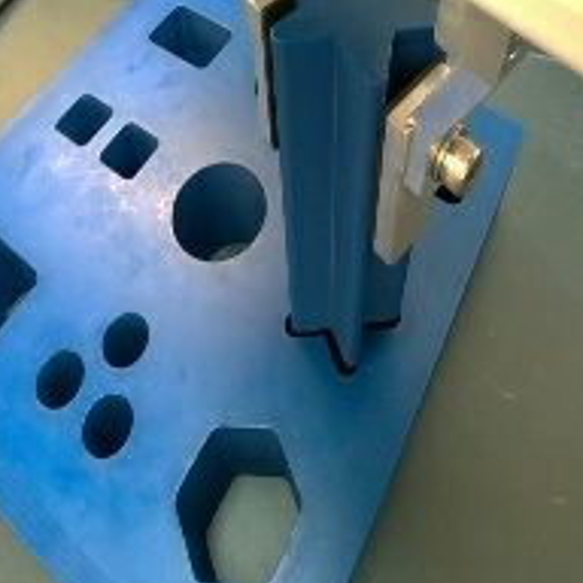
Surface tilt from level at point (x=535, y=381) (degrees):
0°
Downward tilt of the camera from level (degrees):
60°
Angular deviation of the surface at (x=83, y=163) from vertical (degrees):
90°
